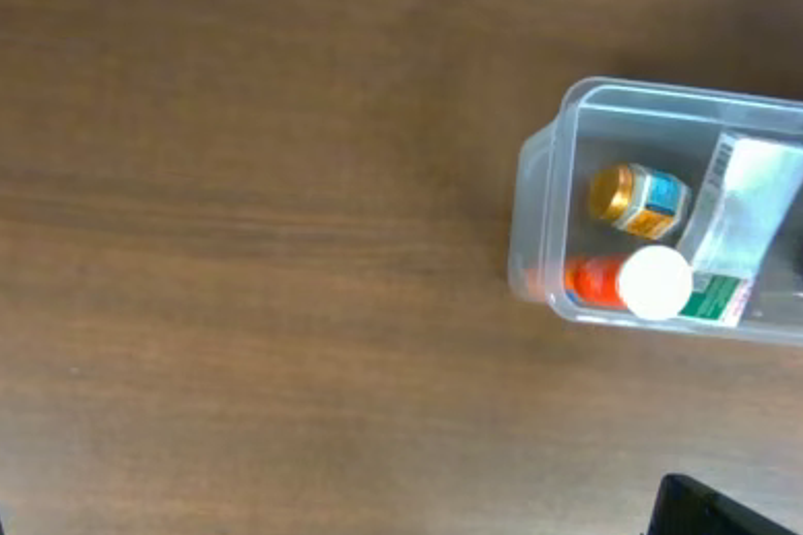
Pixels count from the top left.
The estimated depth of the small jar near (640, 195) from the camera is 16 inches.
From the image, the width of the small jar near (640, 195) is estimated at 2 inches.
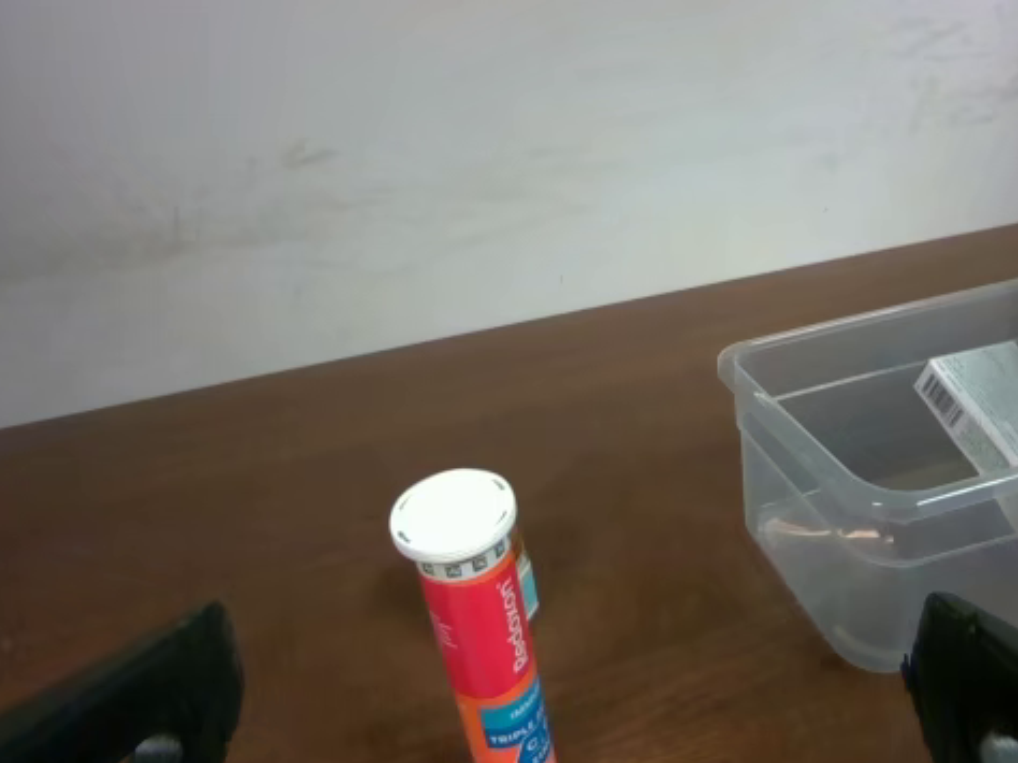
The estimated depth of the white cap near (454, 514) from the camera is 7 inches.
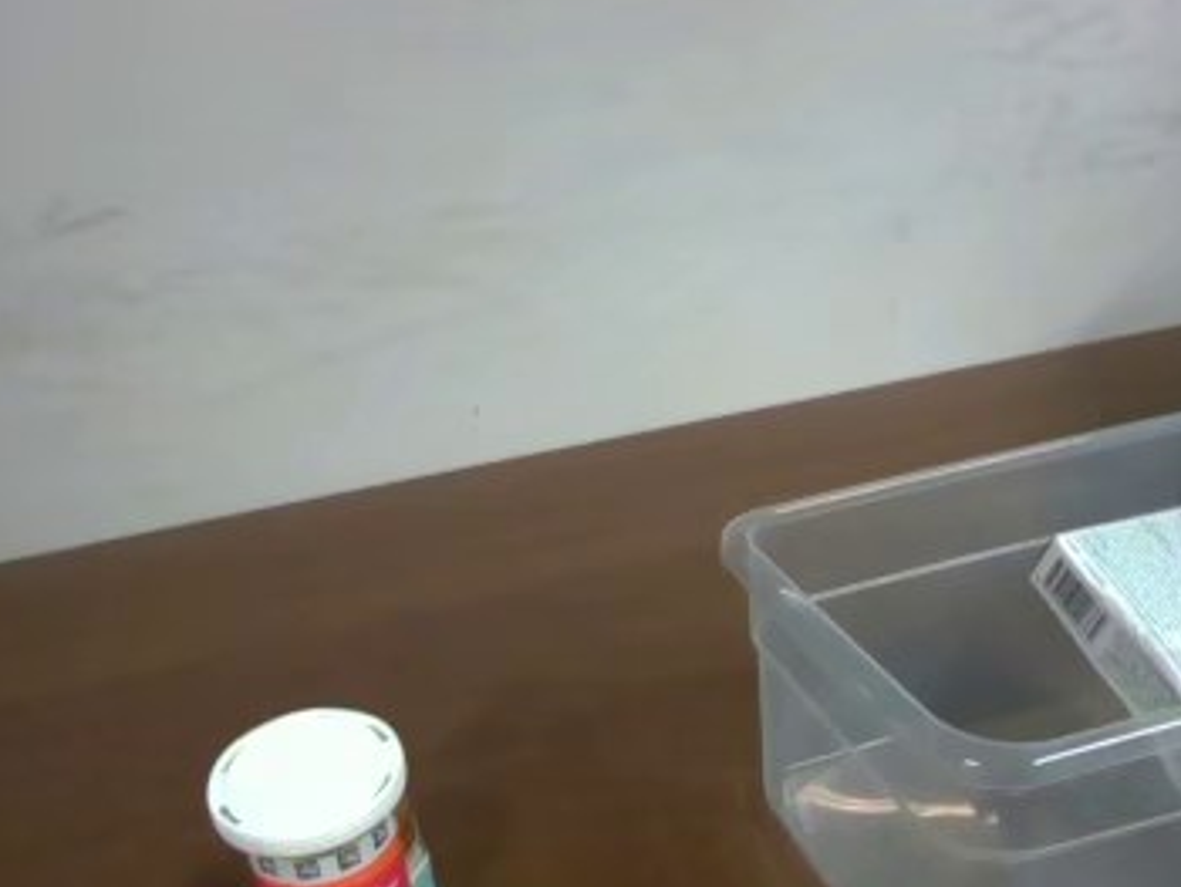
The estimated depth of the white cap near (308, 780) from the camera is 7 inches.
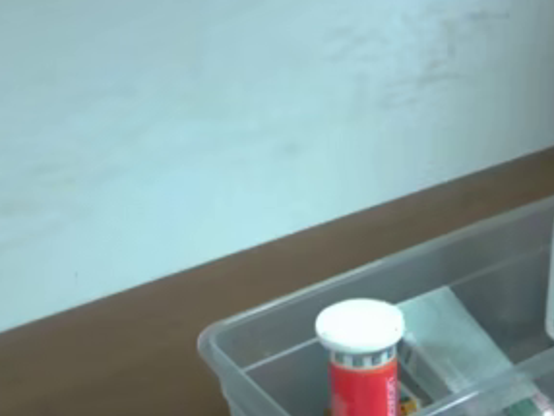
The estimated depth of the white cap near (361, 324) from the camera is 10 inches.
